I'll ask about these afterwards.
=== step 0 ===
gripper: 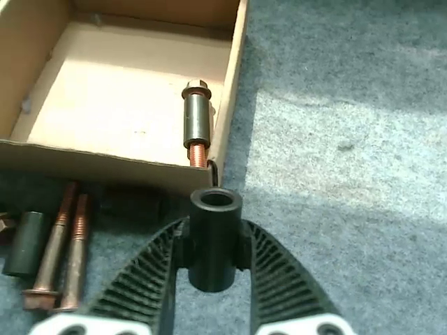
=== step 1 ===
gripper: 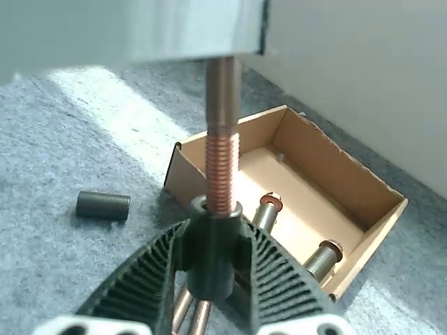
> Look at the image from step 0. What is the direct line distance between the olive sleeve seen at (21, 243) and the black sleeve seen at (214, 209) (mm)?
From the olive sleeve seen at (21, 243) to the black sleeve seen at (214, 209) it is 132mm.
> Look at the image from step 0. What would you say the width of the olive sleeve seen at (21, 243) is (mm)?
To grasp the olive sleeve seen at (21, 243), the gripper must open about 17mm.
